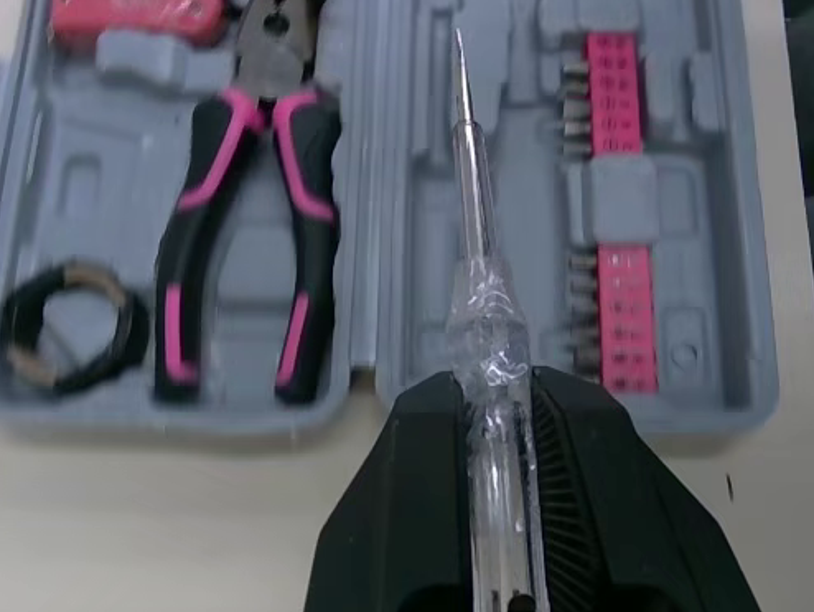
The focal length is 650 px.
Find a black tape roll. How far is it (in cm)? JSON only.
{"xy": [124, 353], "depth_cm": 19.3}
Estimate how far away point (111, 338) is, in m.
0.197
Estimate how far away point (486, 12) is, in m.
0.214
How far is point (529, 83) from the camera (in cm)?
21.2
